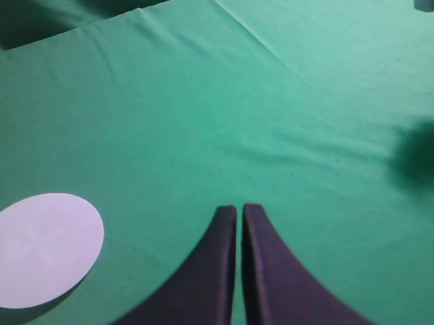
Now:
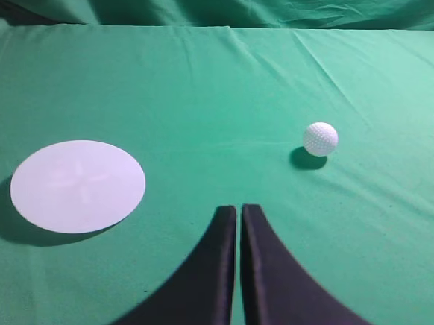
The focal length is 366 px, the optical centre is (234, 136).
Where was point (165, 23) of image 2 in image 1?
[72, 26]
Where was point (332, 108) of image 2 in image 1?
[264, 71]
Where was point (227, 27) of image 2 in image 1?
[138, 9]
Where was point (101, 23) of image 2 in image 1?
[4, 49]
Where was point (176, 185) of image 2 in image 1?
[133, 211]
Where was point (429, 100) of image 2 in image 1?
[353, 30]
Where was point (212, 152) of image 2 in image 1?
[159, 163]
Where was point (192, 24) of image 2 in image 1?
[101, 17]
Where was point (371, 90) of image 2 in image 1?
[297, 38]
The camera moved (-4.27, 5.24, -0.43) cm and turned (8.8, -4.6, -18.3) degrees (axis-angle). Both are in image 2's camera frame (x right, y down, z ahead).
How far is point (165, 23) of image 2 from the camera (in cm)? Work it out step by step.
Match in image 1: (72, 26)
Lens distortion: small
Without the rotation = (72, 26) rotated by (-8.8, 4.6, 18.3) degrees = (142, 49)
Parallax in y = 49 − 23 = 26 px
Pixels from centre = 49 − 136 = -87 px
Depth = (focal length × move down − pixels from centre × move ahead) / parallax = (366 × 5.24 − (-87) × (-0.43)) / 26 = (1917.84 − 37.41) / 26 = 1880.43 / 26 = 72.3 cm
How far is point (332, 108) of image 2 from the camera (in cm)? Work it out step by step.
Match in image 1: (264, 71)
Lens distortion: small
Without the rotation = (264, 71) rotated by (-8.8, 4.6, 18.3) degrees = (303, 144)
Parallax in y = 144 − 108 = 36 px
Pixels from centre = 144 − 136 = 8 px
Depth = (focal length × move down − pixels from centre × move ahead) / parallax = (366 × 5.24 − 8 × (-0.43)) / 36 = (1917.84 − (-3.44)) / 36 = 1921.28 / 36 = 53.4 cm
